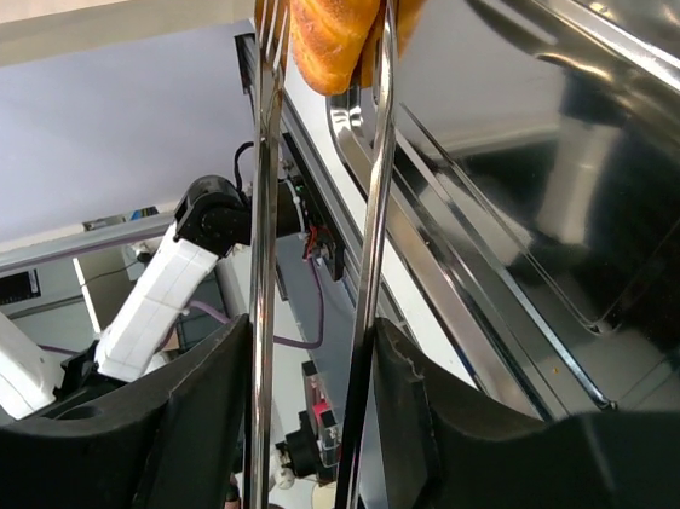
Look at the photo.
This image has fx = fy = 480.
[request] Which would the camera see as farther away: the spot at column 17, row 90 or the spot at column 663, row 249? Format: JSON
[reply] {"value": "spot at column 17, row 90"}
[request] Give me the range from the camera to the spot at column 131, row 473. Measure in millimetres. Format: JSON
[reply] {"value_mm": 59}
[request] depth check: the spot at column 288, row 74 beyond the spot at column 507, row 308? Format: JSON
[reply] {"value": true}
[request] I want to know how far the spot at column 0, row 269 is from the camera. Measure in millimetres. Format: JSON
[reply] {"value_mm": 813}
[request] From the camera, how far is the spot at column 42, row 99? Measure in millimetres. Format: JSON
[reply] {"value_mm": 673}
